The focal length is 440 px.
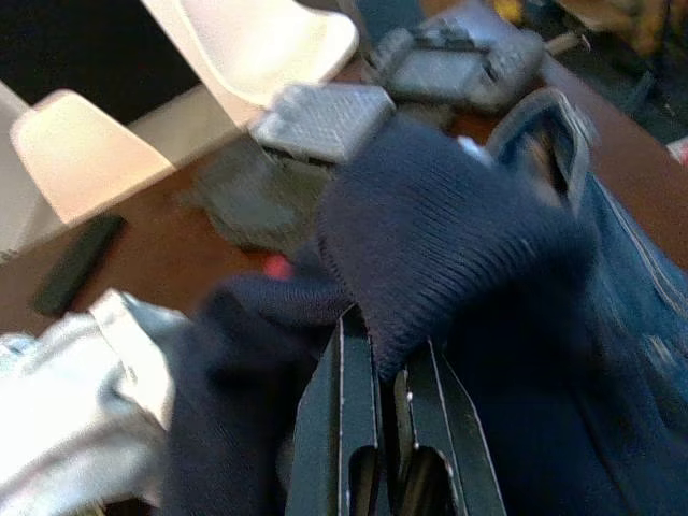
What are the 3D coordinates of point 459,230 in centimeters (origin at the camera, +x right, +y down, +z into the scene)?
(2.0, -0.5, 7.9)

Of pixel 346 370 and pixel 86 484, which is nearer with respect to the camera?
pixel 346 370

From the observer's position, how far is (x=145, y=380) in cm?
28.5

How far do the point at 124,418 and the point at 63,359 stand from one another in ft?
0.283

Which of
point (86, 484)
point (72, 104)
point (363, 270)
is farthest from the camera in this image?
point (72, 104)

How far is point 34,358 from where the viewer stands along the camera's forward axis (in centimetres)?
32.3

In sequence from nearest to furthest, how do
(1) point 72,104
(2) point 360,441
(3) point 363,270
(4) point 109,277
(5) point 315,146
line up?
(2) point 360,441, (3) point 363,270, (5) point 315,146, (4) point 109,277, (1) point 72,104

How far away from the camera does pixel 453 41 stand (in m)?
0.474

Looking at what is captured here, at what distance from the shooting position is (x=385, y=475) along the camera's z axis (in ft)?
0.231

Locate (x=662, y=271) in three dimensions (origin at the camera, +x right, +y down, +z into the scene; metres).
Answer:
(0.175, 0.008, 0.243)

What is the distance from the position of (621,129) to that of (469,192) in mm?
345

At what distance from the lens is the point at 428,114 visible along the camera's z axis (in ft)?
1.438

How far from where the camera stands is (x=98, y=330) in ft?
1.091

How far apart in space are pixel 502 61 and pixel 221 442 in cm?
40.8

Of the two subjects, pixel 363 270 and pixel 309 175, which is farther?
pixel 309 175

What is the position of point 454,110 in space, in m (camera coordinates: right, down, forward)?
(0.105, -0.145, 0.432)

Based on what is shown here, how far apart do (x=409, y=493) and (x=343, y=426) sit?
0.014m

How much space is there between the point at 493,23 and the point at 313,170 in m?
0.278

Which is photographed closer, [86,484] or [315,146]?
[86,484]

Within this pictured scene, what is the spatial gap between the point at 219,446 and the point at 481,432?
11.8 cm

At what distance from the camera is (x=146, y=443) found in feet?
0.882

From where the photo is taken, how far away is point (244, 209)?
513mm

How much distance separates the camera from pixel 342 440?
2.57 inches
